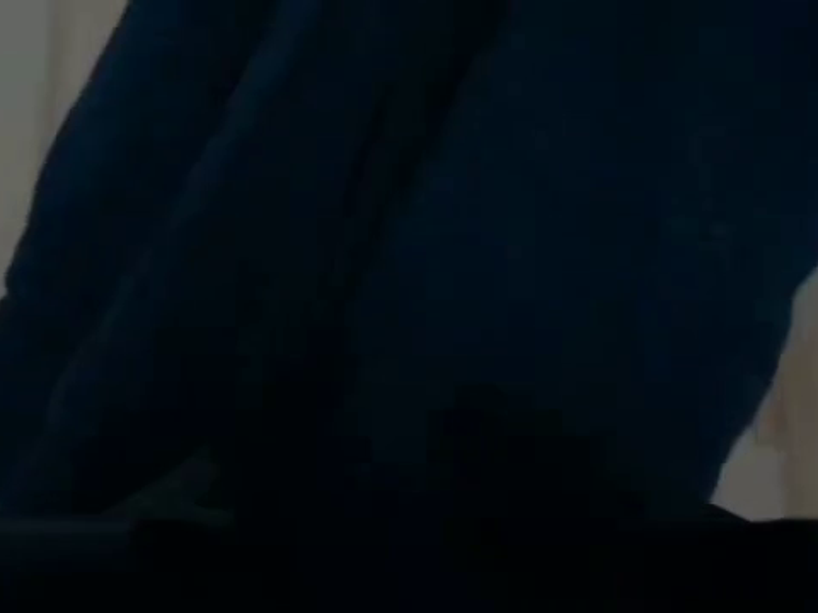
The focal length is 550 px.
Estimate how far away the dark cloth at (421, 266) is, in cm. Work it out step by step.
True span ≈ 17.9 cm
Endpoints: (11, 266), (815, 266)
Apparent span = 815 - 11 = 804 px
Distance = focal length * true span / apparent span = 550 * 17.9 / 804 = 12.2 cm
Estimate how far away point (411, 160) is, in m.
0.12
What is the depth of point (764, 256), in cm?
12.6
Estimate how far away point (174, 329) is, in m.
0.11
